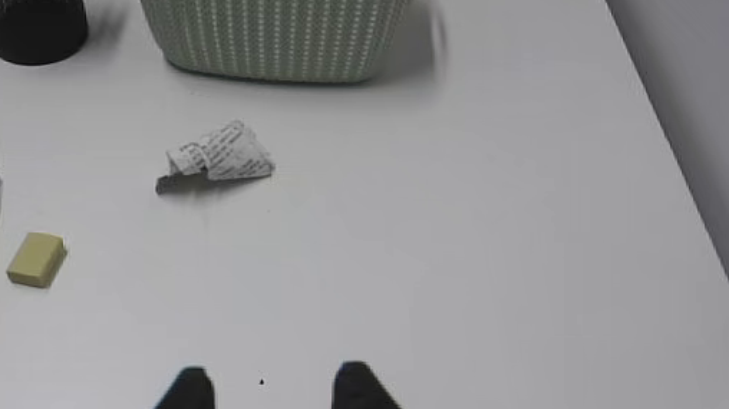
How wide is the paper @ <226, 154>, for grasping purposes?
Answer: The paper @ <226, 154> has a width of 3.0 centimeters.
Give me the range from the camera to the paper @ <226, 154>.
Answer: Seen from the camera, the paper @ <226, 154> lies at a depth of 43.9 centimeters.
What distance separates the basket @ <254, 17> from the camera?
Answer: The photo places the basket @ <254, 17> at a depth of 46.0 centimeters.
